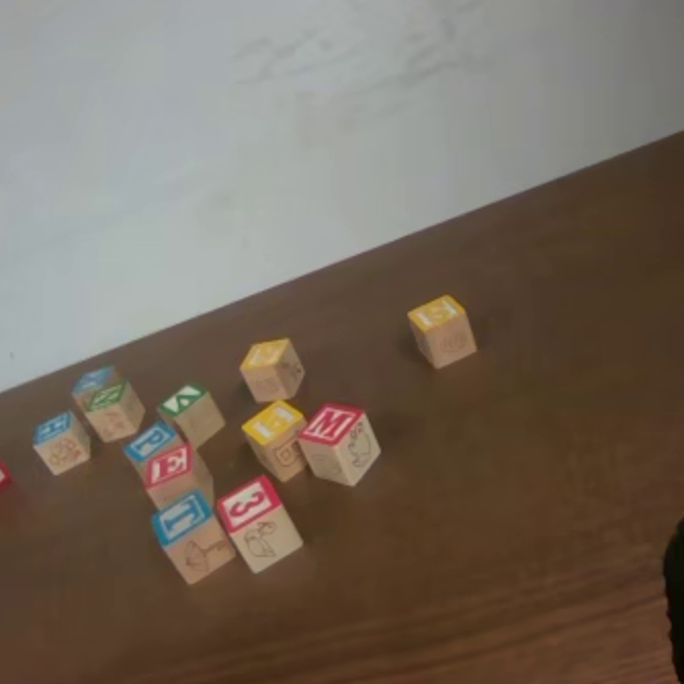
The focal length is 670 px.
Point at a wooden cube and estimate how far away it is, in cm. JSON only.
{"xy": [275, 426], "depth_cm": 38.9}
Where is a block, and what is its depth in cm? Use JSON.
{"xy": [193, 539], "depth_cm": 34.2}
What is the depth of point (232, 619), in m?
0.320
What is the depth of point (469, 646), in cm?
26.2
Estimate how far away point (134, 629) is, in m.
0.338
